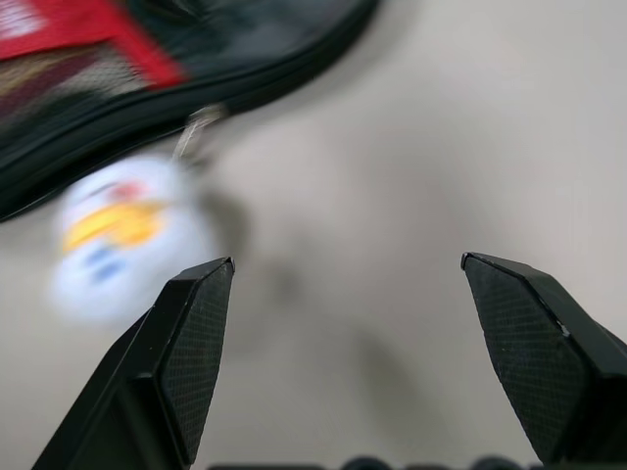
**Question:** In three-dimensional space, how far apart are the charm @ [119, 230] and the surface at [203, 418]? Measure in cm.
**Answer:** 8.5 centimetres.

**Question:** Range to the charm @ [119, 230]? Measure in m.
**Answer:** 0.138 metres.

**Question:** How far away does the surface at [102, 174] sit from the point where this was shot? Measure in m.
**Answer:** 0.150 metres.

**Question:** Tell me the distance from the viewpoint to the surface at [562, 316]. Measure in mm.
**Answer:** 67 millimetres.

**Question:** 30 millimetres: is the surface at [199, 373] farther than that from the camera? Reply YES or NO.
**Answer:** YES.

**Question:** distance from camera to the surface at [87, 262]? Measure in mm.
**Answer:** 134 millimetres.

